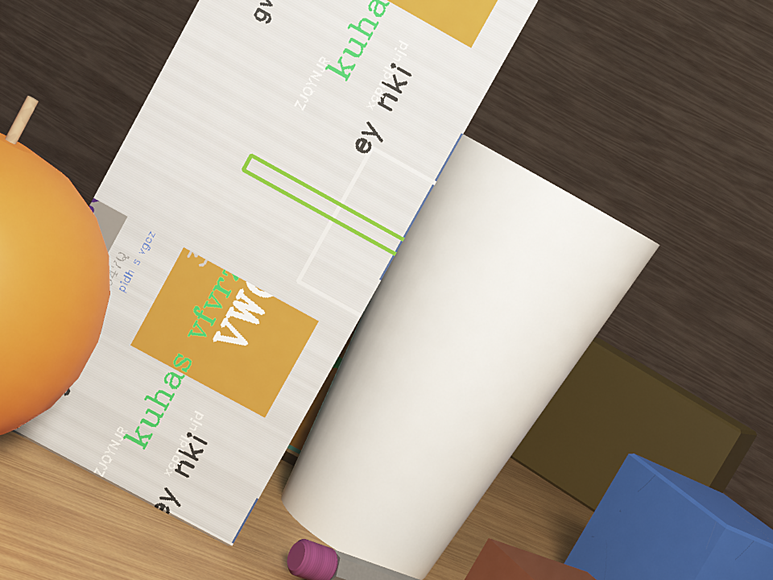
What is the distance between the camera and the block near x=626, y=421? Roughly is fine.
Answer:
roughly 67 centimeters
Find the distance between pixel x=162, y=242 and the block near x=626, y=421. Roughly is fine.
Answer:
roughly 36 centimeters
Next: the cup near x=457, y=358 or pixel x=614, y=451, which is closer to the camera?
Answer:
the cup near x=457, y=358
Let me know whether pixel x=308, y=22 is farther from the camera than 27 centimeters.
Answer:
yep
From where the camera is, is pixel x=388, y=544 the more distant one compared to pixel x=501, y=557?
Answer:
yep
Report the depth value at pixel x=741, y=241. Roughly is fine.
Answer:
roughly 289 centimeters
